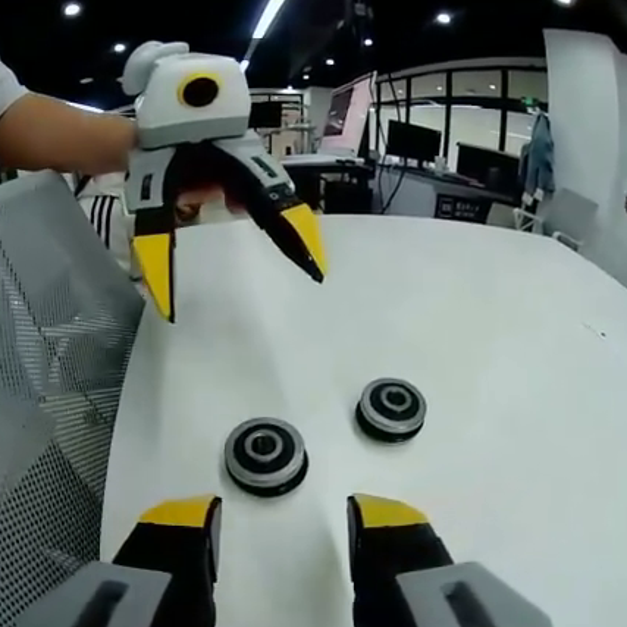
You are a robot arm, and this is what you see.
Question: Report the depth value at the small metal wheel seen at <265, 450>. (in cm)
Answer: 15.2 centimeters

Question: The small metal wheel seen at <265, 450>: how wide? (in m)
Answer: 0.042 meters

